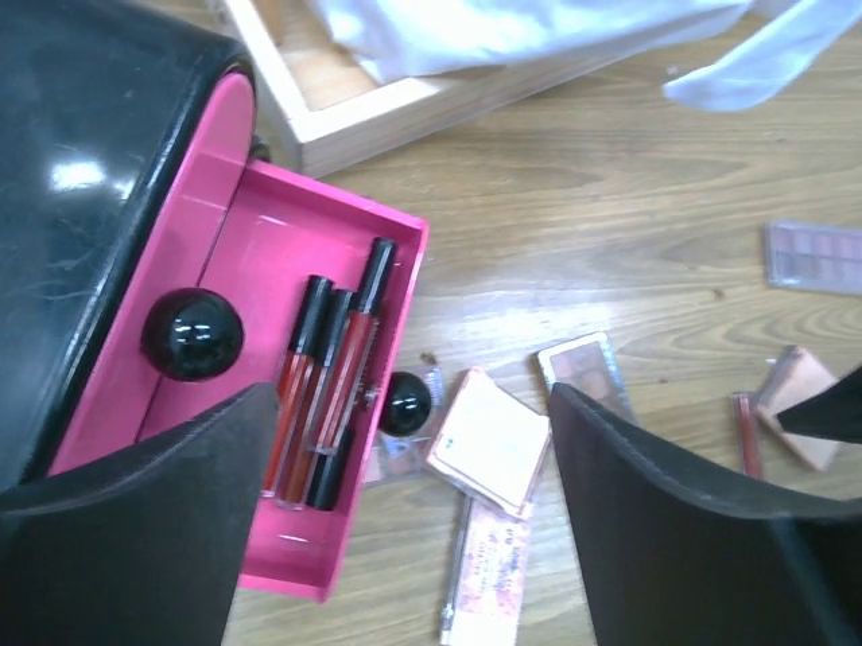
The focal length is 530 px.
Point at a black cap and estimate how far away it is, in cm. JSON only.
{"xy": [318, 288], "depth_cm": 24.5}
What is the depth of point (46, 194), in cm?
13.8
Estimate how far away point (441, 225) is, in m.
0.358
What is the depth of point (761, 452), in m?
0.378
